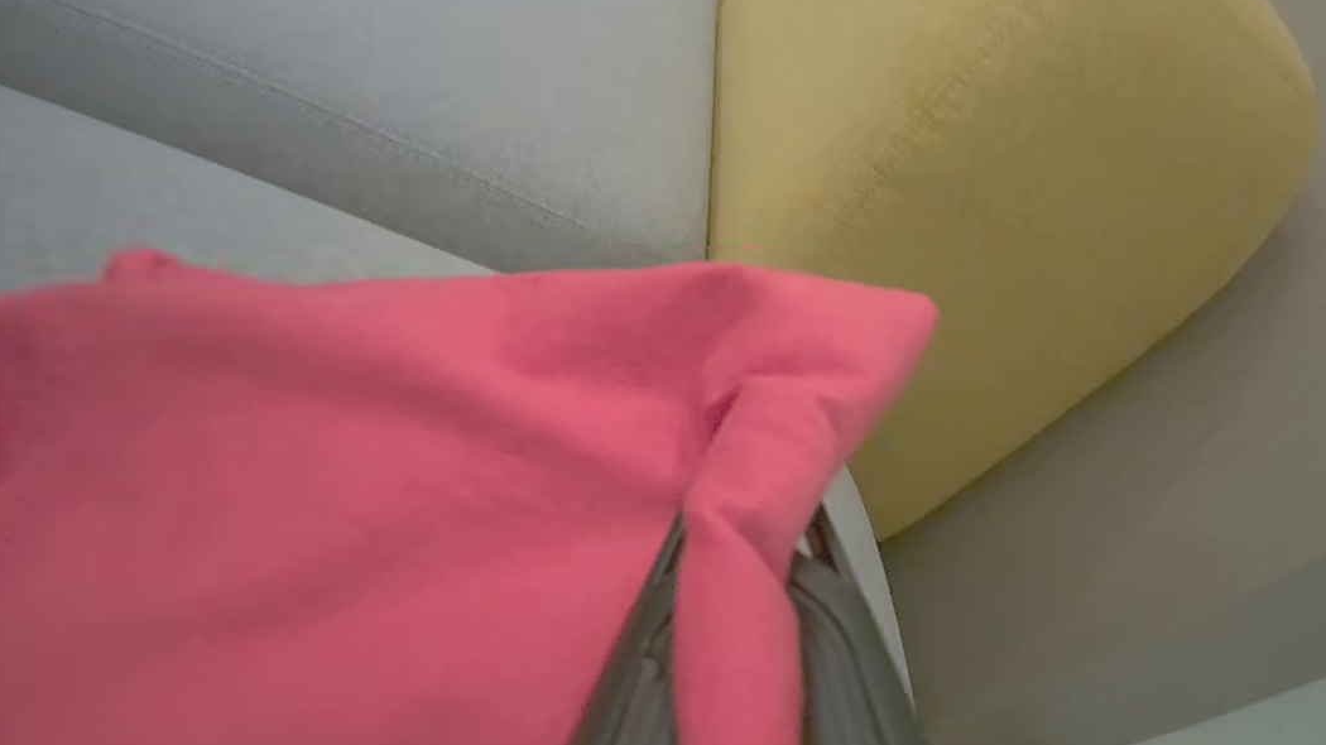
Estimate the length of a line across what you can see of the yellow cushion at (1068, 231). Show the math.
Real size ~ 41.3 cm
Edge pixels: (711, 231), (1268, 231)
Size in the image = 1268 - 711 = 557 px
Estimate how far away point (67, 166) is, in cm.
24.1
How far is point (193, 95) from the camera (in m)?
0.36
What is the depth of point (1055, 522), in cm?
53.6
